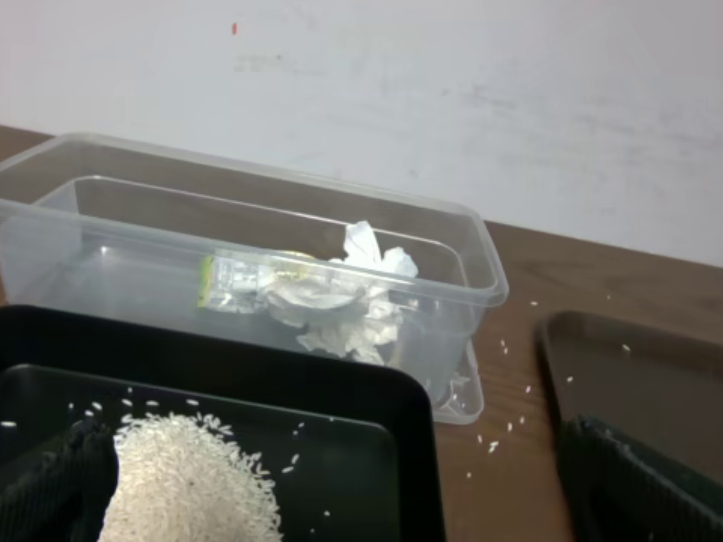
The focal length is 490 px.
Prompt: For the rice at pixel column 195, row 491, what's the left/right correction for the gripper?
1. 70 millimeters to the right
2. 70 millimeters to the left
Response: 2. 70 millimeters to the left

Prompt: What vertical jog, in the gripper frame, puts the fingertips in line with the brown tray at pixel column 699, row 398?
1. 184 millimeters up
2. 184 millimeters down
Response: 2. 184 millimeters down

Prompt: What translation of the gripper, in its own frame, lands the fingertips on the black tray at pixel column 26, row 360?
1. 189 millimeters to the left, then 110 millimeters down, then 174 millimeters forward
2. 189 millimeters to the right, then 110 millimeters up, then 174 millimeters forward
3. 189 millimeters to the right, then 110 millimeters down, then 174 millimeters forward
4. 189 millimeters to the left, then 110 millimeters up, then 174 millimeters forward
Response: 1. 189 millimeters to the left, then 110 millimeters down, then 174 millimeters forward

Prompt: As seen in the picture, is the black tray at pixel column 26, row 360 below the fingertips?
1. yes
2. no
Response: 2. no

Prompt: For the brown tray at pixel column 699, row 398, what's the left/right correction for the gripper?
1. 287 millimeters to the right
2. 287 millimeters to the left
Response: 1. 287 millimeters to the right

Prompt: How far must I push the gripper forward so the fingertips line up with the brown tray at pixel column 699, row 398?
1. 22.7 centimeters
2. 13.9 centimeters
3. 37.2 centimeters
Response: 1. 22.7 centimeters

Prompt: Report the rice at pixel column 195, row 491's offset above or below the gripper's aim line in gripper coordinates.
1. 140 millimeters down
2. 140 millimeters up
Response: 1. 140 millimeters down

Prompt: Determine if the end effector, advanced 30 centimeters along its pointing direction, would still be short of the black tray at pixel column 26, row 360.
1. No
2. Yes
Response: 1. No

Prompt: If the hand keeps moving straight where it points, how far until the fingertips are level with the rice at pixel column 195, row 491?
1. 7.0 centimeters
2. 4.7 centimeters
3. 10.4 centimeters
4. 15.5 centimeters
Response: 3. 10.4 centimeters

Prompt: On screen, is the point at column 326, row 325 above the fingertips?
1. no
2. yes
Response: 2. yes

